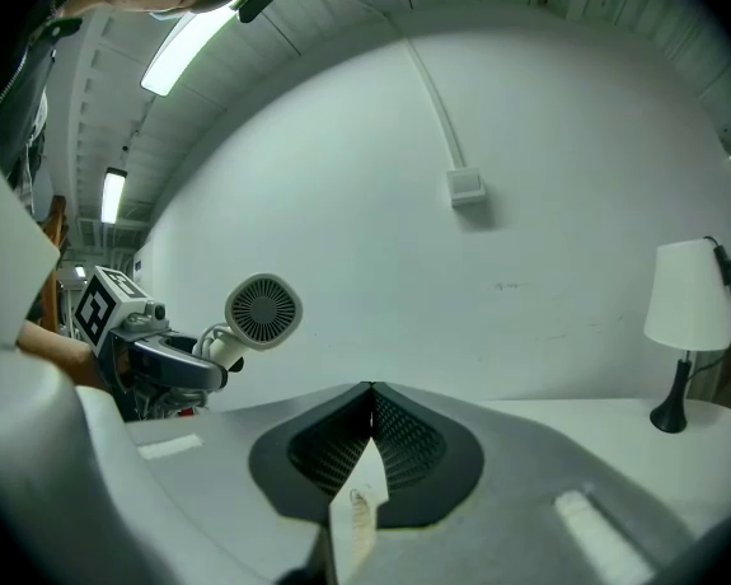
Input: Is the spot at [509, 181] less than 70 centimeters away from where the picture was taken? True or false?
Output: True.
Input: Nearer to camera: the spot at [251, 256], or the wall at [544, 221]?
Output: The wall at [544, 221].
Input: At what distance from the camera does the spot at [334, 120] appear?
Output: 57.2 centimeters.
